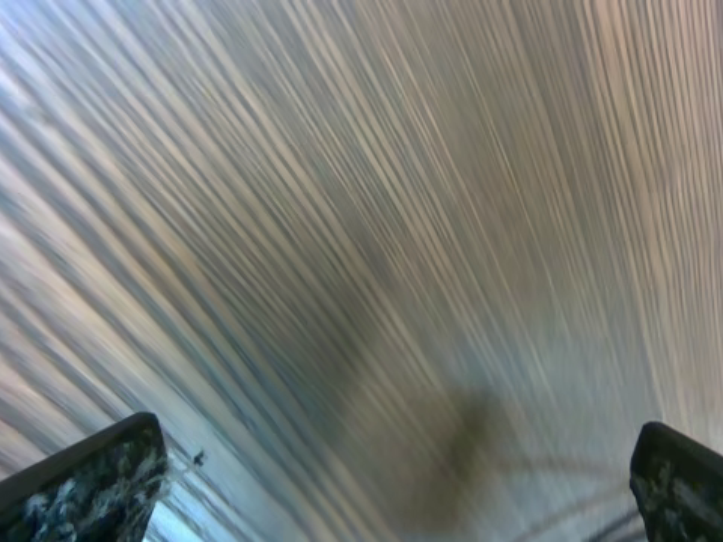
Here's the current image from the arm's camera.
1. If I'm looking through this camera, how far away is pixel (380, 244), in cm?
About 13.1 cm
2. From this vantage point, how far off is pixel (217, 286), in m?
About 0.121 m
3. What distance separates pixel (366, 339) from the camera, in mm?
About 140 mm
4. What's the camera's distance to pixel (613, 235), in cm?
About 15.9 cm
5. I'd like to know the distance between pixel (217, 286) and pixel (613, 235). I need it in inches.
About 5.0 in
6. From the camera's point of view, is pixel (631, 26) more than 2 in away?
Yep
